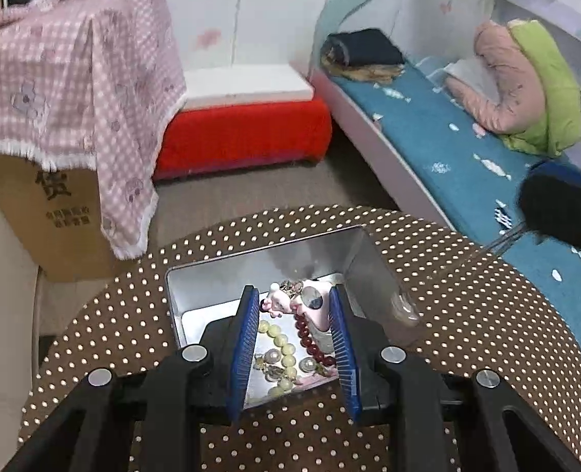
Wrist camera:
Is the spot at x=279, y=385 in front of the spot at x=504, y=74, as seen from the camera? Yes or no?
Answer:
Yes
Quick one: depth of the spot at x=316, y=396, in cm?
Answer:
21.2cm from the camera.
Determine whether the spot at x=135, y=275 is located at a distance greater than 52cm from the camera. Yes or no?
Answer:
No
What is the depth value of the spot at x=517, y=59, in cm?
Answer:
Maybe 95.0cm.
